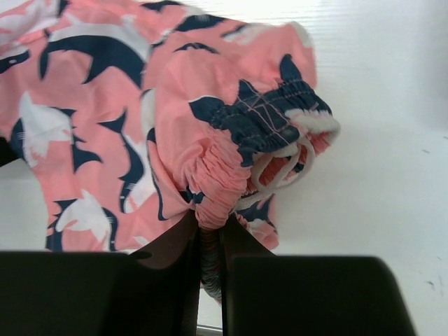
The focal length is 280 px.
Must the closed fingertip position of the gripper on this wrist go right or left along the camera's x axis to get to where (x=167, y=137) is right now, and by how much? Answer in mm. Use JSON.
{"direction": "left", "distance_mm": 21}

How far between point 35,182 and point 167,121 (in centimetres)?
36.2

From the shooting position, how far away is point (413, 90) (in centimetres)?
27.0

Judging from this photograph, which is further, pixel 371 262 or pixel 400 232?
pixel 400 232

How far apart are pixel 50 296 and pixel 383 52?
0.32 meters

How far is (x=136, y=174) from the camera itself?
1.134 feet

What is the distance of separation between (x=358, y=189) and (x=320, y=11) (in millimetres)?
193

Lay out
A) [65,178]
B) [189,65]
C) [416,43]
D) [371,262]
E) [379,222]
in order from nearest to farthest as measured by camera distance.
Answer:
1. [371,262]
2. [189,65]
3. [416,43]
4. [379,222]
5. [65,178]

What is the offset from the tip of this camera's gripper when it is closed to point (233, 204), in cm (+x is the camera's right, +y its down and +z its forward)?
(1.0, -0.3, -3.6)

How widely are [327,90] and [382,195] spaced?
0.14 m

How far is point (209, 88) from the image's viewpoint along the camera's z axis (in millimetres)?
131

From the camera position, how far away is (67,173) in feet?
1.23

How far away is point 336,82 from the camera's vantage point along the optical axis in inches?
11.03

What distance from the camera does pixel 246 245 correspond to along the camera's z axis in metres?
0.08

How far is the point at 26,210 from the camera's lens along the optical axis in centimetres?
41.7

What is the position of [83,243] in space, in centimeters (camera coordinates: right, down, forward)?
(-20.2, 10.3, 39.2)

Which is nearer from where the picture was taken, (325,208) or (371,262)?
(371,262)

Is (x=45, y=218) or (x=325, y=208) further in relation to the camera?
(x=45, y=218)

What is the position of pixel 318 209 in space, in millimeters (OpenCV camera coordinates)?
(115, 46, 333)

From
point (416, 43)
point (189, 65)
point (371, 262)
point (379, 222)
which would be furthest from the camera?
point (379, 222)

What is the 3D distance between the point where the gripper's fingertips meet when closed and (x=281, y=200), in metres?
0.20

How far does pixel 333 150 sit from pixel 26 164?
410mm

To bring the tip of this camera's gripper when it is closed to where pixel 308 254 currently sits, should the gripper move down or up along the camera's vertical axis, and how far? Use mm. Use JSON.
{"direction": "down", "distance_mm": 91}

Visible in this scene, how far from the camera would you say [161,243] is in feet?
0.28

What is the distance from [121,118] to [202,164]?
0.26m

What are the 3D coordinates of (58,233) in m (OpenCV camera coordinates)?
(-0.240, 0.089, 0.395)

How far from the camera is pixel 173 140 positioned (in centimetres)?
13.0
